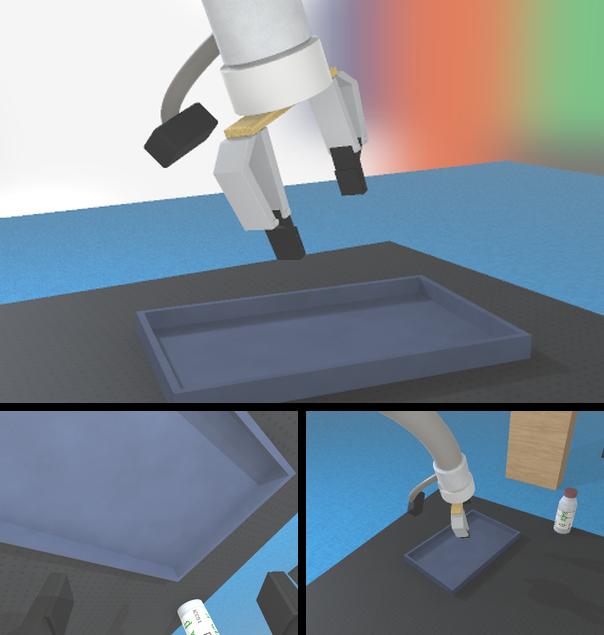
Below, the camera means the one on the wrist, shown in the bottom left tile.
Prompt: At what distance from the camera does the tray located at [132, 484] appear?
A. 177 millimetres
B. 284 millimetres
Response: A.

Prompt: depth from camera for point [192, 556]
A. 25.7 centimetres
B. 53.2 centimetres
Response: A.

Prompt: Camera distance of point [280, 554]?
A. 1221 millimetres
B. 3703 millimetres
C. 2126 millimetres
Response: C.

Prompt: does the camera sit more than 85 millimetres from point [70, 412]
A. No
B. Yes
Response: B.

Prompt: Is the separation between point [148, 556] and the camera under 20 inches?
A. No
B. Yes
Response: B.

